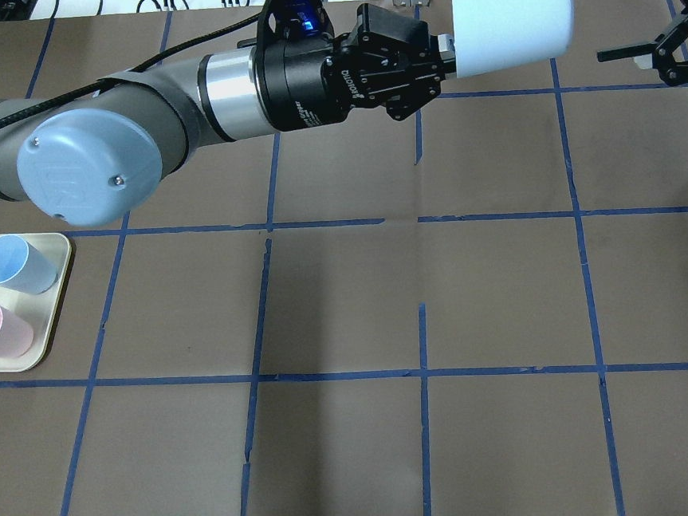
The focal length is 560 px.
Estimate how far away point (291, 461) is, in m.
0.75
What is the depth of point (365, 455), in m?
0.75
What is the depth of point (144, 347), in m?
0.83
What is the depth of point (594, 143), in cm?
92.1
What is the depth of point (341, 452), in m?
0.75
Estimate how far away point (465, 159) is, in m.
0.93
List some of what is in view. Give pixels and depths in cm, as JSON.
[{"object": "blue cup top of tray", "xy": [5, 259], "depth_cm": 84.6}]
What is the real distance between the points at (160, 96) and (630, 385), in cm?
67.8
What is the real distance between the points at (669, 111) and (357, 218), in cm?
55.6
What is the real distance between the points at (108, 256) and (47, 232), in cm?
11.4
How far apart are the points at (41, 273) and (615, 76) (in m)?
0.99
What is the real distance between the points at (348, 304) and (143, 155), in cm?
48.6
